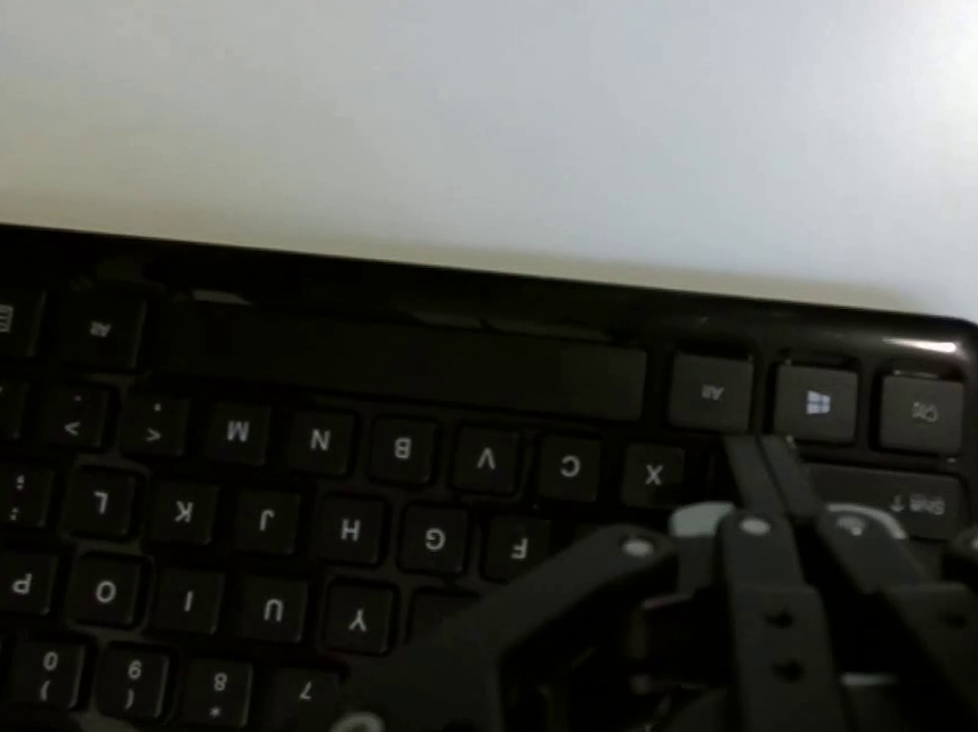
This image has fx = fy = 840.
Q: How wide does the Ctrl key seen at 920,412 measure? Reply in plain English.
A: Edge to edge, the Ctrl key seen at 920,412 spans 1.9 cm.
